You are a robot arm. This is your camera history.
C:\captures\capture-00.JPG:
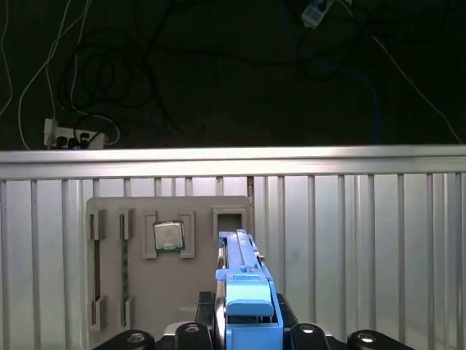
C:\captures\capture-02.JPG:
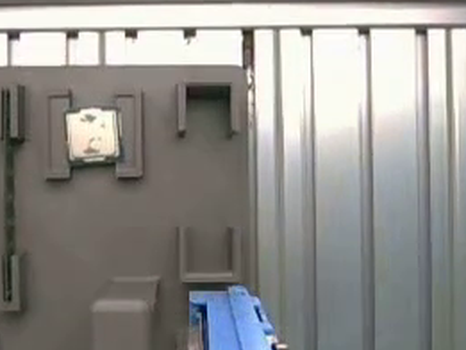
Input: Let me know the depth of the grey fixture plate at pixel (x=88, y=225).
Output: 0.468 meters
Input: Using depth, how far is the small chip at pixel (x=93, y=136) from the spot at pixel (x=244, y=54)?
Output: 0.118 meters
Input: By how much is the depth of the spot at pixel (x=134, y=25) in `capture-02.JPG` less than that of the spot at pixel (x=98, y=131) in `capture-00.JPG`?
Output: 0.754 meters
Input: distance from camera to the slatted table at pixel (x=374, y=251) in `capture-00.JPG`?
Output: 0.430 meters
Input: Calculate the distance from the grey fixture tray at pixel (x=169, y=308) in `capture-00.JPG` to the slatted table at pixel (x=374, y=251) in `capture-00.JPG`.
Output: 0.277 meters
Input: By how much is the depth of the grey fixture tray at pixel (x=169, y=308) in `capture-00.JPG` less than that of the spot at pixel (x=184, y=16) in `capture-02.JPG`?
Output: 0.074 meters
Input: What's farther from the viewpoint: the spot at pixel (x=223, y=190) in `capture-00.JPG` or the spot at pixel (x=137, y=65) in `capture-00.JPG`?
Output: the spot at pixel (x=137, y=65) in `capture-00.JPG`
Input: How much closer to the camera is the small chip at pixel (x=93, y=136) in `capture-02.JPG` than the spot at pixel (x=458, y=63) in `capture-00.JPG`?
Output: 0.852 meters
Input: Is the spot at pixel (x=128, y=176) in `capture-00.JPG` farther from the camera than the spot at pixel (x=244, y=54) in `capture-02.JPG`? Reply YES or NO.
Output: NO
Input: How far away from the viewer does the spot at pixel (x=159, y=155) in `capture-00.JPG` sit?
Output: 0.417 meters
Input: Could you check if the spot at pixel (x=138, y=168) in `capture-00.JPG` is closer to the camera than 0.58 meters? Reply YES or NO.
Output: YES
